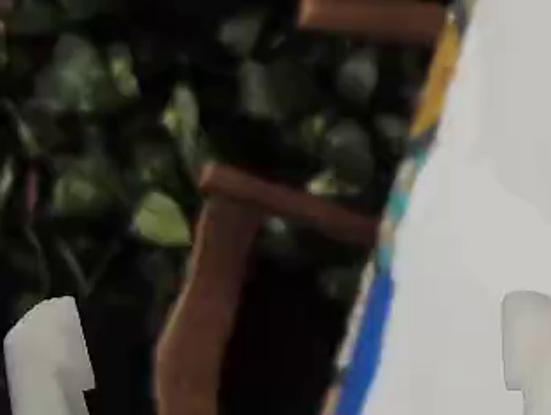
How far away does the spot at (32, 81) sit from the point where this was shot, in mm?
about 946 mm
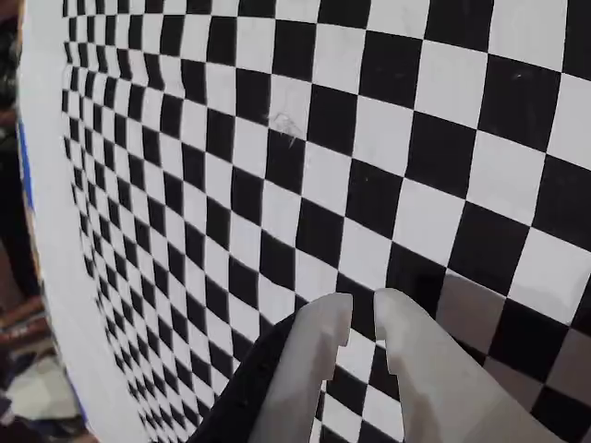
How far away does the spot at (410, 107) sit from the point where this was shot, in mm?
about 136 mm
